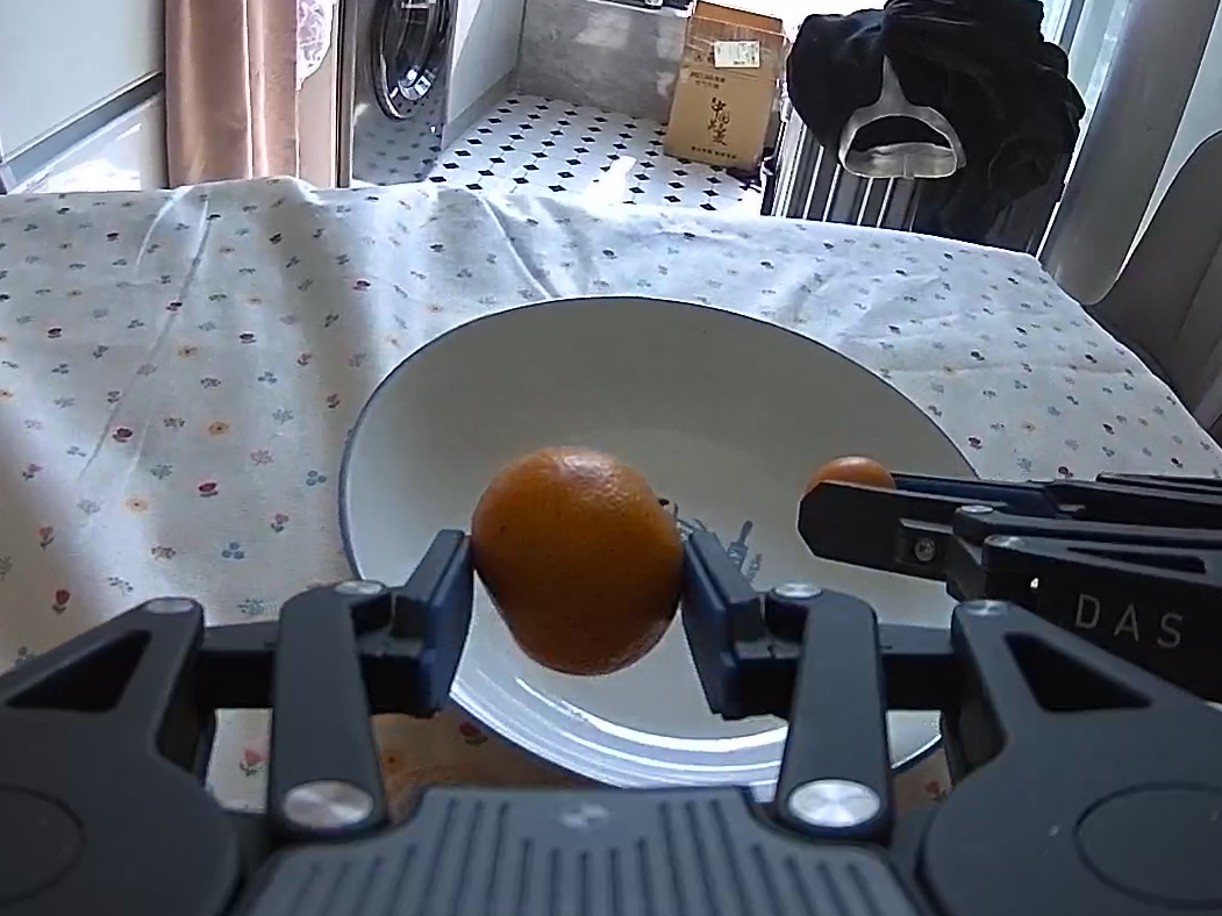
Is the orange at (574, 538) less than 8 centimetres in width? Yep
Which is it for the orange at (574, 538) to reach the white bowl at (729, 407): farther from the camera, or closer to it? farther
